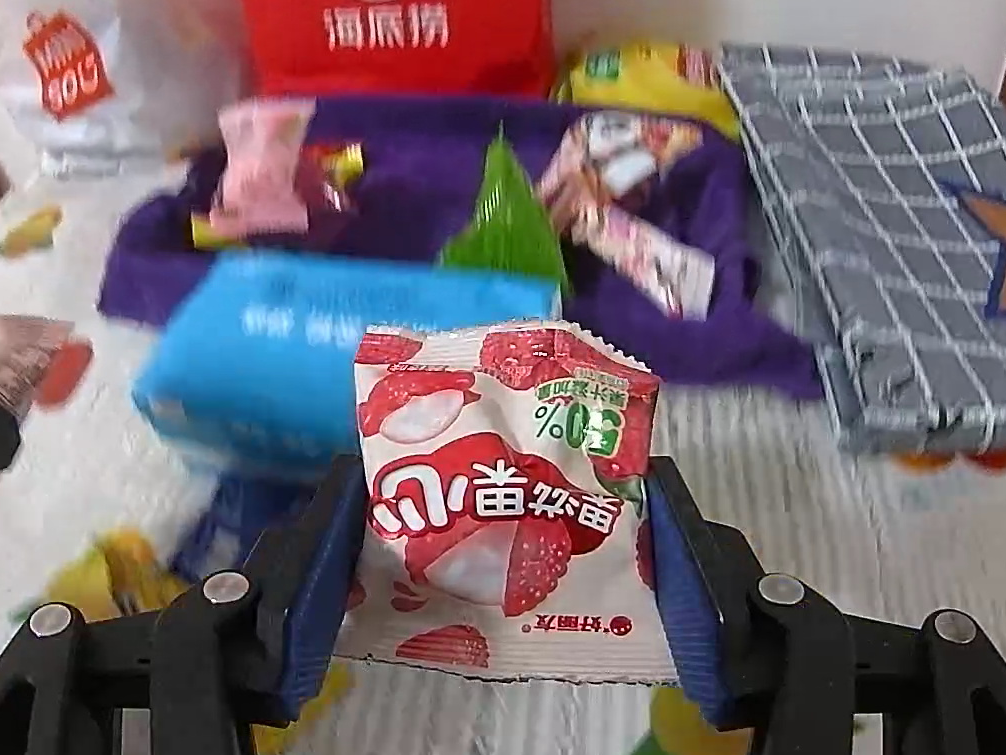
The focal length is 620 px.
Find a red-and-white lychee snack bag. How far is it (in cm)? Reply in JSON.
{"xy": [502, 483], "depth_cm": 9.8}
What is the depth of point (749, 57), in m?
0.410
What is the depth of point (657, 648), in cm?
8.8
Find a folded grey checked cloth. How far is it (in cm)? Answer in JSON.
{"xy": [942, 233], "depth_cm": 30.6}
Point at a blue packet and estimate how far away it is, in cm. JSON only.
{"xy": [222, 523], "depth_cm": 20.3}
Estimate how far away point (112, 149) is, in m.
0.435
